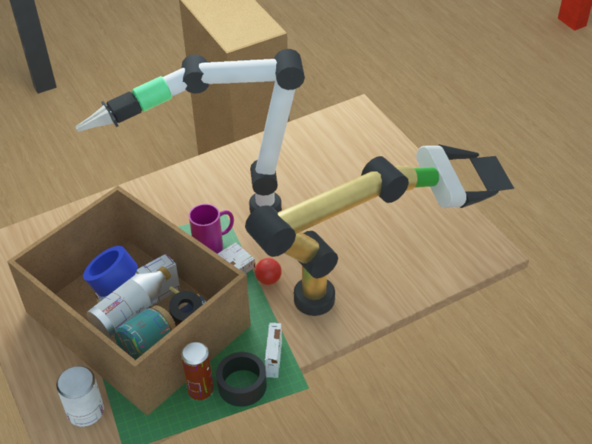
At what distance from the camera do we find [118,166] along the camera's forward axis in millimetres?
3720

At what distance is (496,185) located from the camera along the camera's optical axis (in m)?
2.10

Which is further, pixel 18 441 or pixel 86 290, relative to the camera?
pixel 18 441

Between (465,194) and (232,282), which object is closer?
(232,282)

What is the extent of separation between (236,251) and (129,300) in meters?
0.34

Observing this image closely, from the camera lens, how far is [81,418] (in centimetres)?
176.2

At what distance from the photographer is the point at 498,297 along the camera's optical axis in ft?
10.53

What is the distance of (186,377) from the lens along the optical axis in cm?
177.9

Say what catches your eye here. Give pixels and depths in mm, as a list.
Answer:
- box [273,350]: 1830 mm
- bottle [127,301]: 1793 mm

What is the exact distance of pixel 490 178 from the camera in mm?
2099

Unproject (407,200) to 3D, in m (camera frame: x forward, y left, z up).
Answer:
(2.216, -0.274, 0.054)

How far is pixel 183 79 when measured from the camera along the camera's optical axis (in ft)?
6.48

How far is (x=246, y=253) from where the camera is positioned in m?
2.06

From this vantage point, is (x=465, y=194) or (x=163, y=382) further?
(x=465, y=194)

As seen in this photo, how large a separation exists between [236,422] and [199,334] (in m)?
1.15

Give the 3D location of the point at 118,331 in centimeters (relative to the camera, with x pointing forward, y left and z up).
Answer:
(176.3, 34.8, -21.5)

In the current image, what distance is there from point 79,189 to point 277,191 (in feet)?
5.29

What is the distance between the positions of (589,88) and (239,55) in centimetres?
182.6
